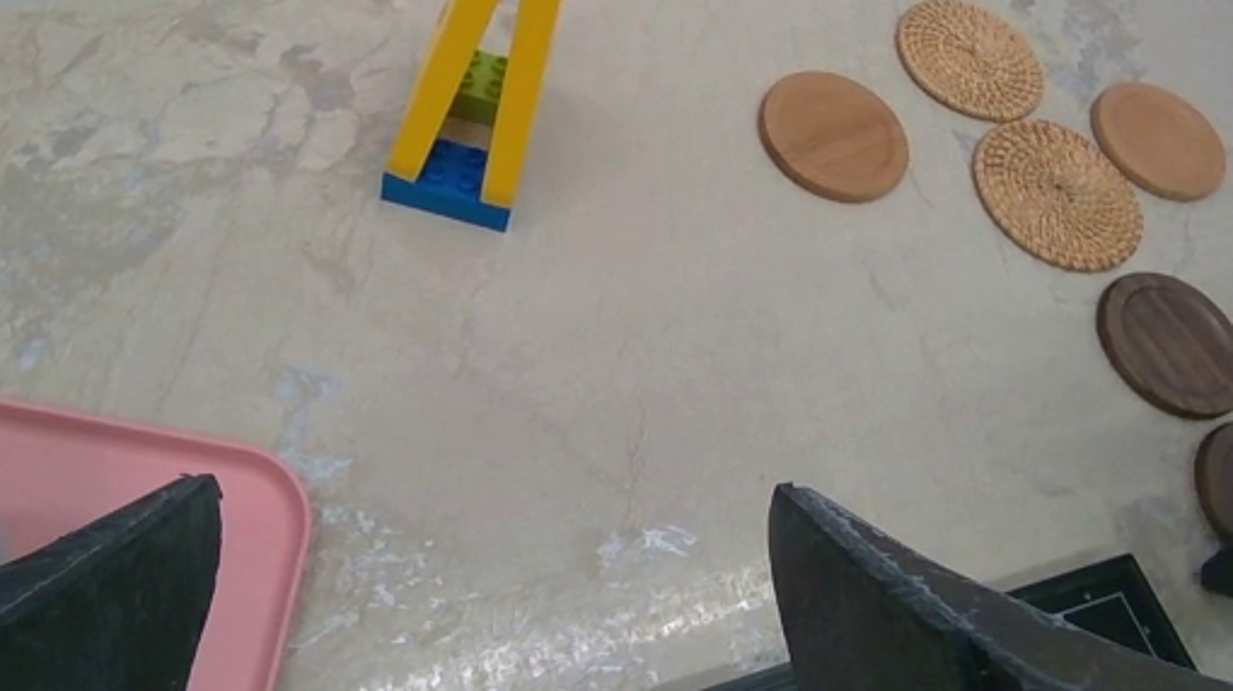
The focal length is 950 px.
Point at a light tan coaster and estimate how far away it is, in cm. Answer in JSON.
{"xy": [1057, 199], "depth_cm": 55.4}
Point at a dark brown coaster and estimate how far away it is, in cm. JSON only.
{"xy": [1171, 344], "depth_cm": 51.7}
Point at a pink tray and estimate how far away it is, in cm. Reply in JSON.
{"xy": [59, 469], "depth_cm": 37.5}
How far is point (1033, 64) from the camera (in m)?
0.607
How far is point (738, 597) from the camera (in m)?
0.410
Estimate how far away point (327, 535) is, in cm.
38.8
